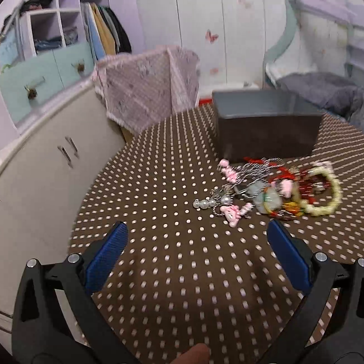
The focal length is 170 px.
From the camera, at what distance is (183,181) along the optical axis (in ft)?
0.690

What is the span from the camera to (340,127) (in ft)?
0.760

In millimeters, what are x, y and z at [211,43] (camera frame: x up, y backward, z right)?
(1239, -1179, 235)

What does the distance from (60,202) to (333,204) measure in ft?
2.642

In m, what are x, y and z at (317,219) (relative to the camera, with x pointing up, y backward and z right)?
(-0.042, -0.136, 0.138)

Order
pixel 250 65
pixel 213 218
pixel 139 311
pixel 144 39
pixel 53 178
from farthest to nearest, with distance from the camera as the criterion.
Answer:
pixel 250 65 > pixel 144 39 > pixel 53 178 > pixel 213 218 > pixel 139 311

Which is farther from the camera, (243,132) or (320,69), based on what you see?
(320,69)

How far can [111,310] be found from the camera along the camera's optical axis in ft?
0.373

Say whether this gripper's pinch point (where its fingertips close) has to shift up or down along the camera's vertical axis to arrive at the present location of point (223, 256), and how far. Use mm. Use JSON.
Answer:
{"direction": "down", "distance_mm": 37}

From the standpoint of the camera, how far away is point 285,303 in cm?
9.4

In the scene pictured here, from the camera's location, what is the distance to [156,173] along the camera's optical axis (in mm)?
231

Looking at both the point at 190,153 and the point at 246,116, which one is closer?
the point at 246,116

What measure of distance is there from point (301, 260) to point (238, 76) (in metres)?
1.765

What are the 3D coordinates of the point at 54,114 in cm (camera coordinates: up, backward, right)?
(26.6, -53.9, -54.4)

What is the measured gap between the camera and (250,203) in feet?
0.543

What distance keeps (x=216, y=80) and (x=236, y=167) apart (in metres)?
1.583

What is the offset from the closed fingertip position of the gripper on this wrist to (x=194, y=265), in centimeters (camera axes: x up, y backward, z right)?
(-4.4, -0.5, -0.2)

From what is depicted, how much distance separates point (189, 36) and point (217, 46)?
0.273 meters

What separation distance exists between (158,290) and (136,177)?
148 millimetres

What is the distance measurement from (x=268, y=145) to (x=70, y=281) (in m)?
0.226

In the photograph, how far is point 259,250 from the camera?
134 mm

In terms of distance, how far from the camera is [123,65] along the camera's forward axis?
0.772 meters

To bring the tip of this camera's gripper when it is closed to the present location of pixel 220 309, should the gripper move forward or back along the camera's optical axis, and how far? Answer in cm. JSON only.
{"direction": "back", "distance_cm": 2.6}

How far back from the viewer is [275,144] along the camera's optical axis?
0.626 feet

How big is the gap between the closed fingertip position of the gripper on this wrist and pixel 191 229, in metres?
0.036

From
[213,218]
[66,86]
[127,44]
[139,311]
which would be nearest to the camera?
[139,311]
